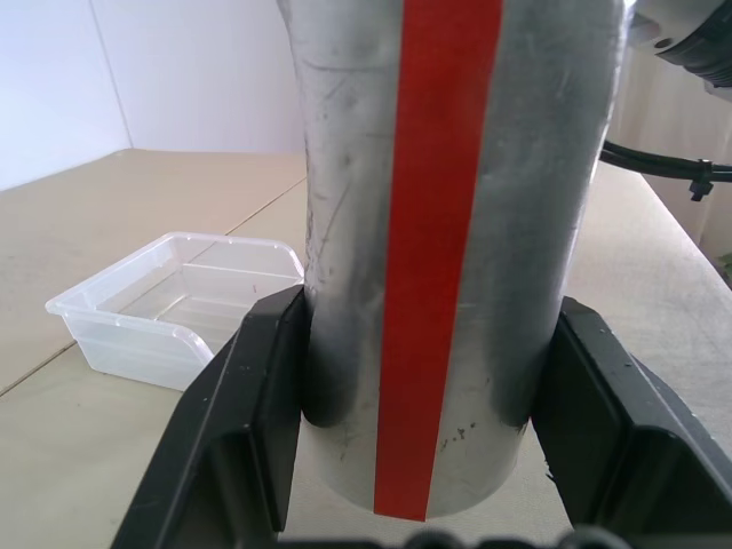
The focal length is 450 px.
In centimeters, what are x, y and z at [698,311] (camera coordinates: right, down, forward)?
(20.2, 2.1, 27.1)

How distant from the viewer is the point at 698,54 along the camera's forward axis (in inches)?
8.15

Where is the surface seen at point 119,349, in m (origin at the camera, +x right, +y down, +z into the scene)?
(-0.127, 0.037, 0.229)

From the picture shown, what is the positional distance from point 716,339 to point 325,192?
0.274 metres

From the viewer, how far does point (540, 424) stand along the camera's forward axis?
0.083 m

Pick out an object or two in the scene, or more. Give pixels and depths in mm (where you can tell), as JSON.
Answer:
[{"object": "shallow clear plastic box", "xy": [172, 303]}, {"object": "slim silvery metal jar", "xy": [458, 228], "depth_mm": 61}]

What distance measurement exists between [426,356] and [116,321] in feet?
0.648

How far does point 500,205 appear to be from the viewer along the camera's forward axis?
0.060m

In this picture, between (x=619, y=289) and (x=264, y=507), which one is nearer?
(x=264, y=507)

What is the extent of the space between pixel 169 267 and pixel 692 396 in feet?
1.034

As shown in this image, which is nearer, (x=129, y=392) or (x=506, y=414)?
(x=506, y=414)

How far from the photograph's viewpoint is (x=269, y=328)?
75 millimetres

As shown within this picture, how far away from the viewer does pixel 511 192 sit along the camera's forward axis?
60 mm

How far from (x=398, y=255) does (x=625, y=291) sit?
287 millimetres

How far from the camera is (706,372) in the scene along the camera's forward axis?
22.3 cm

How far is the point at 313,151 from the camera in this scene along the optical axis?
6.7 cm

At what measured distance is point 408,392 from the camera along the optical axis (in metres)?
0.073
